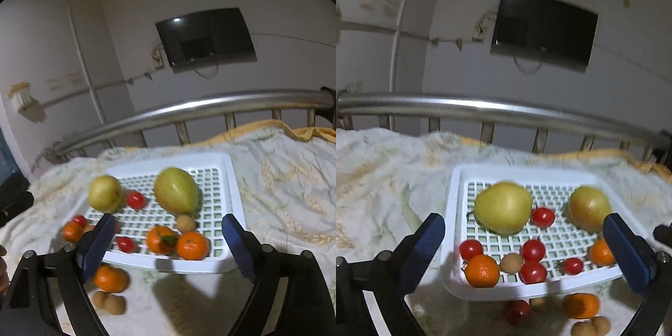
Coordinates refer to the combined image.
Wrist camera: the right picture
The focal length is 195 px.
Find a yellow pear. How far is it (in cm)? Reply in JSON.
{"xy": [503, 208], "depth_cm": 23.2}
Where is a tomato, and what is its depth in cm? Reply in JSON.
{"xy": [517, 311], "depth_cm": 15.1}
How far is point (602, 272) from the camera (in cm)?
19.3
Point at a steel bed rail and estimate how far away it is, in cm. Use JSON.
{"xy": [495, 109], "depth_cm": 43.4}
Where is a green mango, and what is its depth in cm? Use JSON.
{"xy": [589, 208], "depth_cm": 27.4}
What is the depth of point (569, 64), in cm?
137.9
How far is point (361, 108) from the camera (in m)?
0.356
